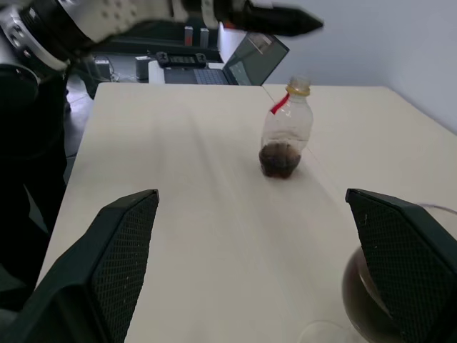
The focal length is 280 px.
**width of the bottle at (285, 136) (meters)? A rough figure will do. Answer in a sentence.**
A gripper closing on the bottle at (285, 136) needs an opening of about 0.07 m.

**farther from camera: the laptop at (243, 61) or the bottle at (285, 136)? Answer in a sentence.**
Of the laptop at (243, 61) and the bottle at (285, 136), the more distant from the viewpoint is the laptop.

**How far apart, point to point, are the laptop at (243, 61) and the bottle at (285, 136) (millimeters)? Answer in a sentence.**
The distance of the laptop at (243, 61) from the bottle at (285, 136) is about 710 mm.

